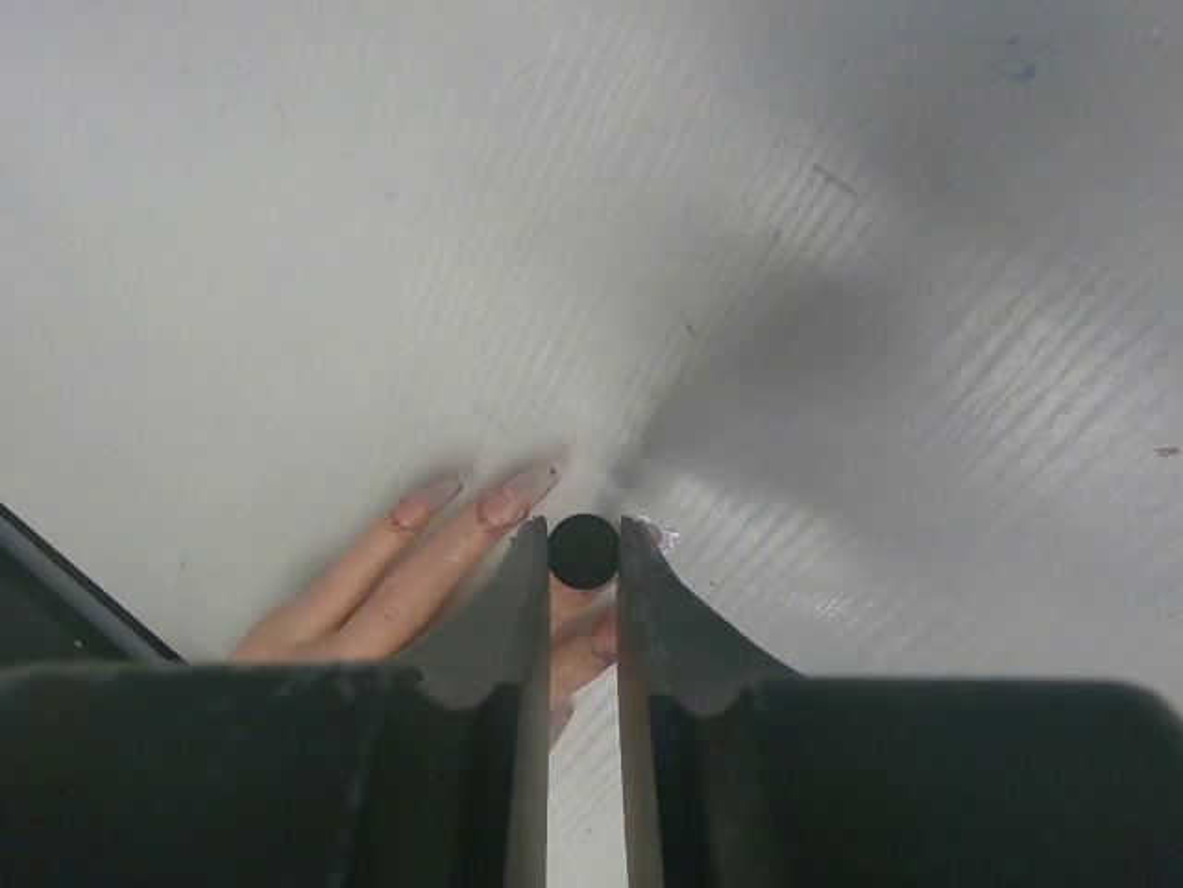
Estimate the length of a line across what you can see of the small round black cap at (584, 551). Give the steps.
Physical span ≈ 1.6 cm
Edges: (584, 513), (584, 589)
Apparent span = 589 − 513 = 76 px
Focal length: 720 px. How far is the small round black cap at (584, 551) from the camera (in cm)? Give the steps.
Distance from the camera = focal length × physical span / apparent span = 720 × 1.6 / 76 = 15.2 cm
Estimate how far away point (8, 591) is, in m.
0.32
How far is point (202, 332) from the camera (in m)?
0.22
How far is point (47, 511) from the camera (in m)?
0.28
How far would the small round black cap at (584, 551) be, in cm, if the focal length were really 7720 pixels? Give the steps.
Distance from the camera = focal length × physical span / apparent span = 7720 × 1.6 / 76 = 162.5 cm
